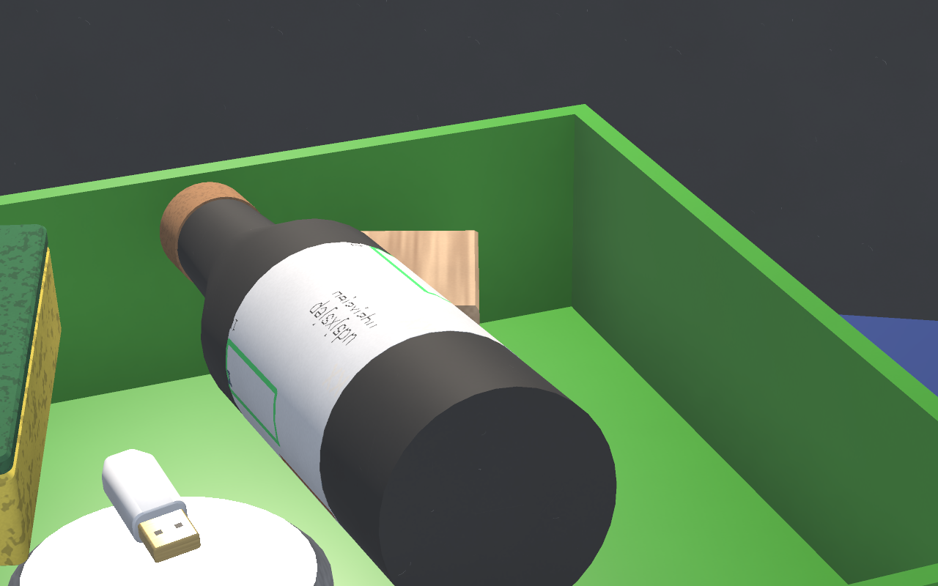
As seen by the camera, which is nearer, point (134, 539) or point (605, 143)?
point (134, 539)

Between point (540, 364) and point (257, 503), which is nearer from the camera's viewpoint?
point (257, 503)

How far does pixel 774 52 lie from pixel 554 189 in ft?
0.878

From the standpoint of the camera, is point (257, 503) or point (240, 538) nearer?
point (240, 538)

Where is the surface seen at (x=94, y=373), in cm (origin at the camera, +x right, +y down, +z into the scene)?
(-12.1, 2.6, 79.9)

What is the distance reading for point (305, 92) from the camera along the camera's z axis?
1.115 m

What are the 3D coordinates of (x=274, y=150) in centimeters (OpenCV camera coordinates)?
(-8.9, -6.5, 113.0)

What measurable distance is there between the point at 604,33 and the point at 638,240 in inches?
11.86

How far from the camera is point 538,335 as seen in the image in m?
0.840

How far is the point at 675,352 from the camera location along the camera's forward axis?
78.5 cm

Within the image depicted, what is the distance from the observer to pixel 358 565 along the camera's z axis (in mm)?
711

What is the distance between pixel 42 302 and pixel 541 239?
0.211 meters

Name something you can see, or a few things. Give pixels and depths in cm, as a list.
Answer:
- bottle [392,401]: 57.4 cm

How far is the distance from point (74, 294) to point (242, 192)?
63mm

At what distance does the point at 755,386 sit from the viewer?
73.5 centimetres

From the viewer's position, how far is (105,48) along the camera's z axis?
112.1 centimetres

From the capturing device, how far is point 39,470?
2.217ft

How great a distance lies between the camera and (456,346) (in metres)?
0.588
